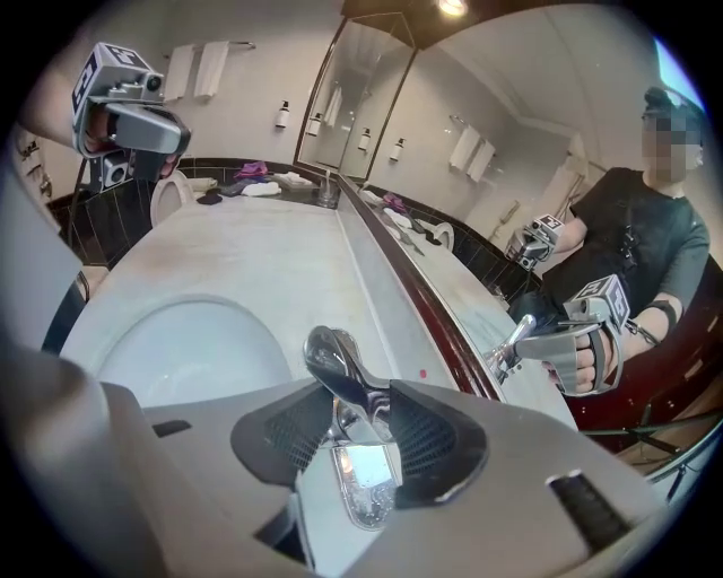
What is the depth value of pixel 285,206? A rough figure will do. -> The camera is 0.60 m from pixel 285,206.
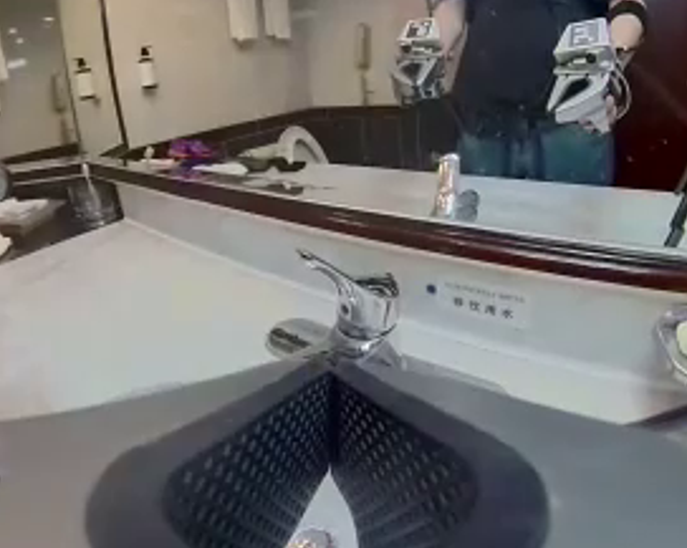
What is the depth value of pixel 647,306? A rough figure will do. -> The camera is 0.29 m from pixel 647,306.
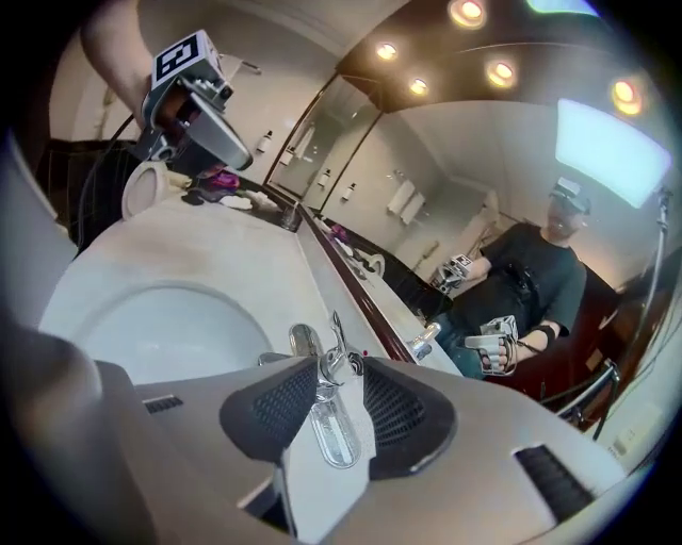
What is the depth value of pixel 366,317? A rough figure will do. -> The camera is 0.32 m from pixel 366,317.
